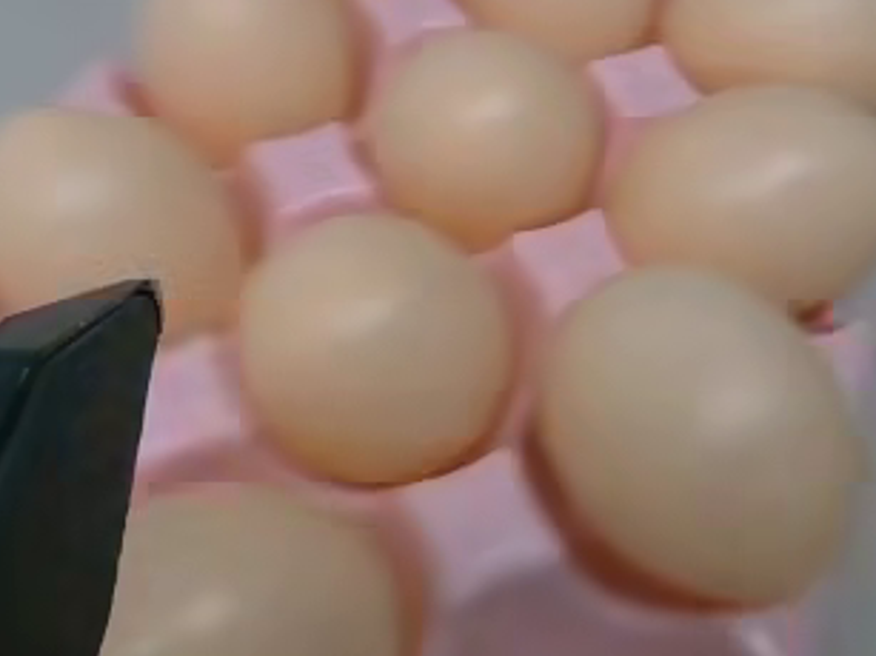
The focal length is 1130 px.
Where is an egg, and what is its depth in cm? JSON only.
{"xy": [375, 332], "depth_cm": 15.0}
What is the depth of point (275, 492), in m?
0.144
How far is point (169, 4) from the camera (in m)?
0.191
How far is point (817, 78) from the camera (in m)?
0.197
